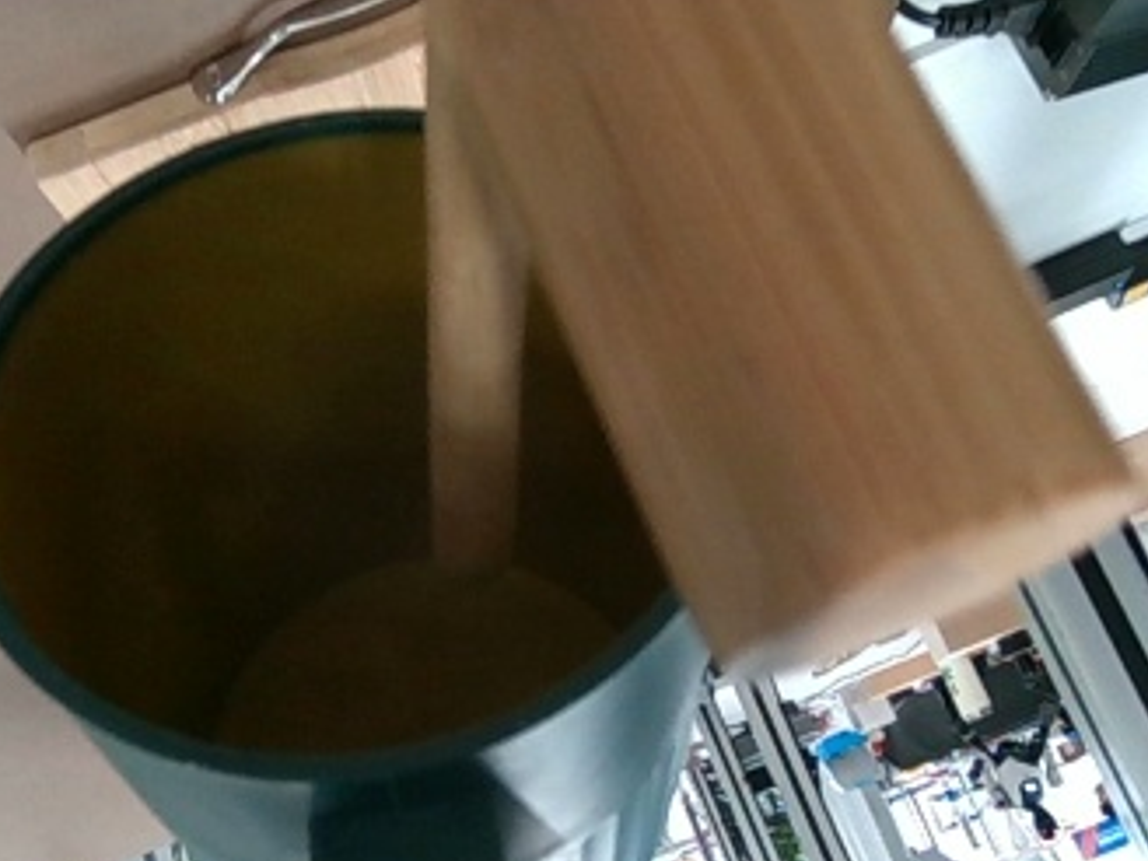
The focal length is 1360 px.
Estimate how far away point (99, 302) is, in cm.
15.0
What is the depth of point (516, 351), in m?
0.123
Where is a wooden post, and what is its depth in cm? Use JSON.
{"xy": [855, 425], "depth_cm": 6.5}
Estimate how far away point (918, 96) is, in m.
0.070
